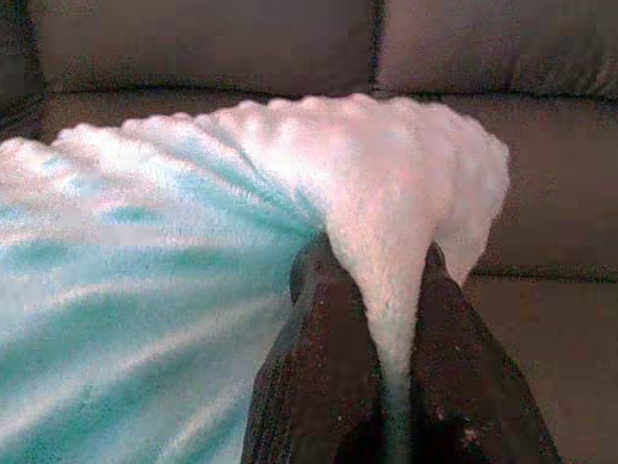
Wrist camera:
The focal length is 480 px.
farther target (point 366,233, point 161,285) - point 161,285
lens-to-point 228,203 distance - 11 centimetres
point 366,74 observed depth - 72 centimetres
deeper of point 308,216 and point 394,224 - point 308,216
